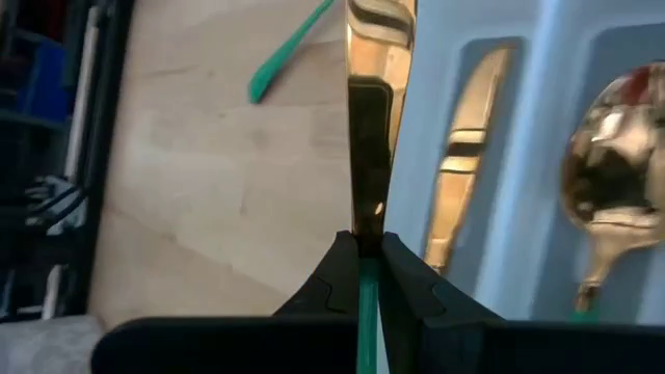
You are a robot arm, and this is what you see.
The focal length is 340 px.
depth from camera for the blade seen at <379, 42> approximately 7.7 centimeters
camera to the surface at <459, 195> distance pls approximately 17.3 centimeters
